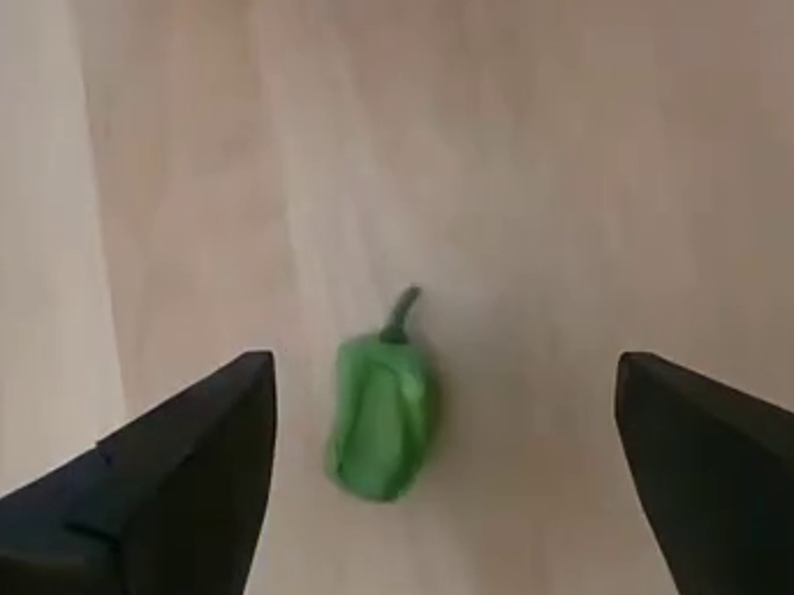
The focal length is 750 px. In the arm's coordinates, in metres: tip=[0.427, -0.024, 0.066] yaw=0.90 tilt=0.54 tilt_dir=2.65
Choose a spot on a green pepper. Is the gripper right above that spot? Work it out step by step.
Green pepper: pixel (385, 413)
Going straight down, the gripper lands at: (463, 401)
Gap right in the image ≈ -0.016 m
Gap up in the image ≈ -0.002 m
Image right, in the arm's axes = (cos(yaw), sin(yaw)) = (cos(0.90), sin(0.90)) = (0.622, 0.783)
Image up, in the arm's axes = (-sin(yaw), cos(yaw)) = (-0.783, 0.622)
Move = gap right × image right + gap up × image up = -0.016 × (0.622, 0.783) + (-0.002) × (-0.783, 0.622) = (-0.008, -0.014) m
Goal = tip + move = (0.427, -0.024) + (-0.008, -0.014) = (0.419, -0.038) m
Length of the move = √((-0.008)² + (-0.014)²) = 0.016 m
Lined up (within 0.02 m)? 0.016 < 0.02, so yes
